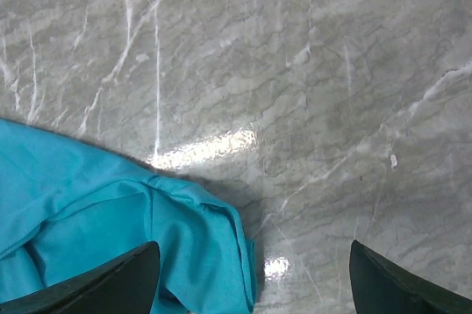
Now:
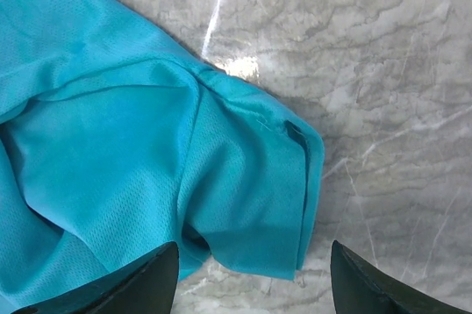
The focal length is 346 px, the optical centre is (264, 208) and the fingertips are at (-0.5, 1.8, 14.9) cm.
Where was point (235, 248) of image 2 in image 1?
[201, 298]
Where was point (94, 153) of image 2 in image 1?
[91, 249]
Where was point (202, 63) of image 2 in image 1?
[150, 174]
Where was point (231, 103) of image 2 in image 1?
[173, 196]
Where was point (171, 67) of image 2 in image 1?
[129, 183]
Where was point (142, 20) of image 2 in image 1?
[108, 155]
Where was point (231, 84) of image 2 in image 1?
[171, 183]
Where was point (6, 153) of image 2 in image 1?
[33, 261]
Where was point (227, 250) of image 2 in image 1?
[195, 300]
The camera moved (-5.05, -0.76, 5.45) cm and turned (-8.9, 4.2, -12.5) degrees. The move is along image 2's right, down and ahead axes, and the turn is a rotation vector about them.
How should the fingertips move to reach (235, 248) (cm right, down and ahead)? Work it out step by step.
Same point in image 1: (201, 298)
Lens distortion: small
With the camera's turn undone = (201, 298) rotated by (8.9, -4.2, 12.5) degrees = (164, 226)
Disparity in x = 164 - 235 = -71 px
Pixels from centre = 164 - 264 = -100 px
Depth = (focal length × move right - pixels from centre × move ahead) / disparity = (346 × (-5.05) - (-100) × 5.45) / (-71) = (-1747.3 - (-545)) / (-71) = -1202.3 / (-71) = 16.9 cm
Right of the camera = (x - centre x) × depth / focal length = (235 - 264) × 16.9 / 346 = -1.4 cm
Down from the camera = (y - centre y) × depth / focal length = (248 - 208) × 16.9 / 346 = 2.0 cm
Offset = (right, down, depth) - fingertips = (-1.4, 2.0, 16.9) - (-0.5, 1.8, 14.9) = (-0.9, 0.2, 2.0) cm
Between the fingers? maybe
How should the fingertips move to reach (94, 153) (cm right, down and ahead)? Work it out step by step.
Same point in image 1: (91, 249)
Lens distortion: small
With the camera's turn undone = (91, 249) rotated by (8.9, -4.2, 12.5) degrees = (59, 153)
Disparity in x = 59 - 94 = -35 px
Pixels from centre = 59 - 264 = -205 px
Depth = (focal length × move right - pixels from centre × move ahead) / disparity = (346 × (-5.05) - (-205) × 5.45) / (-35) = (-1747.3 - (-1117.25)) / (-35) = -630.05 / (-35) = 18.0 cm
Right of the camera = (x - centre x) × depth / focal length = (94 - 264) × 18.0 / 346 = -8.8 cm
Down from the camera = (y - centre y) × depth / focal length = (153 - 208) × 18.0 / 346 = -2.9 cm
Offset = (right, down, depth) - fingertips = (-8.8, -2.9, 18.0) - (-0.5, 1.8, 14.9) = (-8.3, -4.7, 3.1) cm
Between the fingers? no
